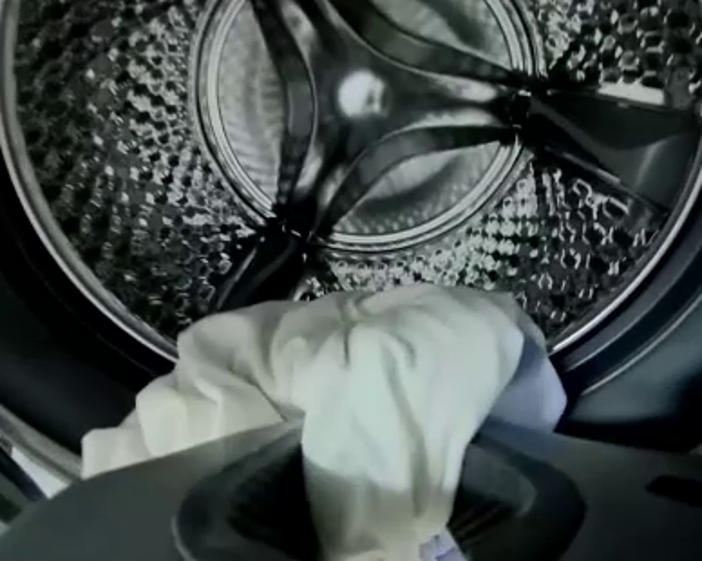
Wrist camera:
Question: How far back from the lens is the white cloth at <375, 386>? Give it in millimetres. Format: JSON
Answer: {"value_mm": 90}

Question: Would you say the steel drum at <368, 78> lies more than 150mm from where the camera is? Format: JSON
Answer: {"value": true}

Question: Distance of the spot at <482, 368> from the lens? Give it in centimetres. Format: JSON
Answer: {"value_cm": 8.7}

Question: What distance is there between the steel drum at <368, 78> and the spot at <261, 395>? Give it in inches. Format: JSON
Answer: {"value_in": 16.7}

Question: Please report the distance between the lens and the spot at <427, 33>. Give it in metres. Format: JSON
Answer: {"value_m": 0.288}

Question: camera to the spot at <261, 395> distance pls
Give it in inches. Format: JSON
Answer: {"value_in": 4.2}

